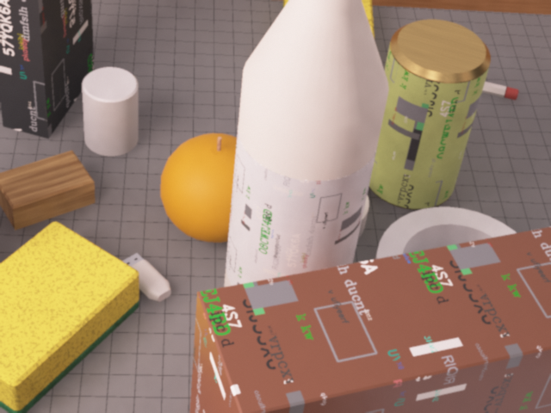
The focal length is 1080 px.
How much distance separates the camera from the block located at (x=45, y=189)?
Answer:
28.2 in, roughly.
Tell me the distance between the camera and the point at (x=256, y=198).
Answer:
It's roughly 22.9 in from the lens.
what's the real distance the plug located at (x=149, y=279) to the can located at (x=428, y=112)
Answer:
Somewhere around 8.2 in.
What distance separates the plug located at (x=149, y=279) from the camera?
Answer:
It's 27.0 in away.
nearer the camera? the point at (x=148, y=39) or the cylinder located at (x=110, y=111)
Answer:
The cylinder located at (x=110, y=111) is closer to the camera.
